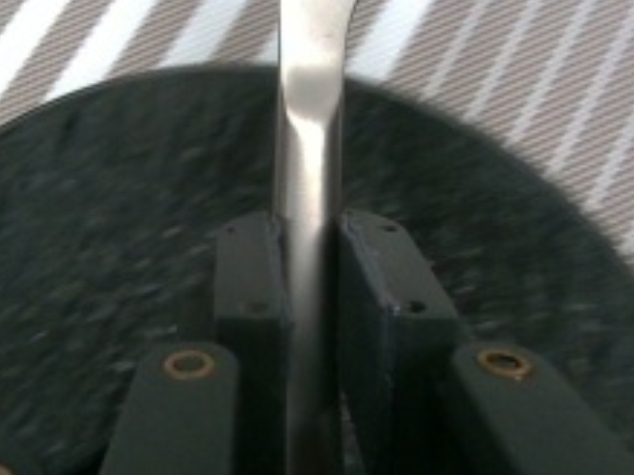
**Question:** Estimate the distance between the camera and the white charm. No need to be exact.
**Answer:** No white charm in view, so I can't say.

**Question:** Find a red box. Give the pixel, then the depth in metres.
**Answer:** The camera can't see the red box from here.

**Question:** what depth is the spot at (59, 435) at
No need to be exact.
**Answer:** The spot at (59, 435) sits about 0.14 metres away.

